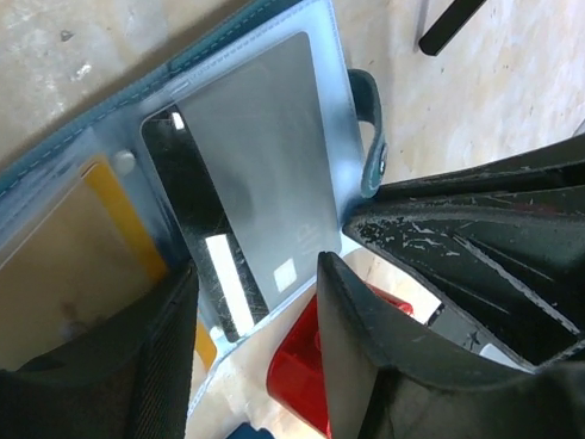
how far away is the surface at (261, 351) from the camera in this shot
(A) 7 centimeters
(B) 20 centimeters
(C) 12 centimeters
(D) 34 centimeters
=> (B)
Pick the nearer of the surface at (346, 84) and the surface at (464, 164).
(A) the surface at (464, 164)
(B) the surface at (346, 84)
=> (B)
Is the distance from the camera to the surface at (498, 82) smaller than the distance from the camera to the surface at (462, 227)?
(A) No
(B) Yes
=> (A)
Depth check: is the surface at (235, 372) in front of the surface at (32, 177) from the camera's point of view?
(A) No
(B) Yes
=> (A)
Can you estimate how far the surface at (235, 372) is from the surface at (462, 227)?
(A) 10 centimeters
(B) 6 centimeters
=> (A)
